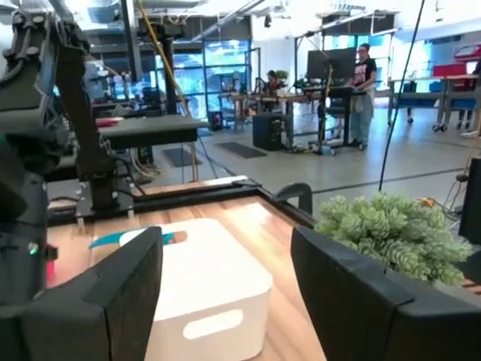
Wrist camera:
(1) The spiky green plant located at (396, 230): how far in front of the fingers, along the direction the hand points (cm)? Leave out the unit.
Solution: 19.7
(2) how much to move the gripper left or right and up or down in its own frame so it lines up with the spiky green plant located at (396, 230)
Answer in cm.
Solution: 19.0 to the right, 10.5 down
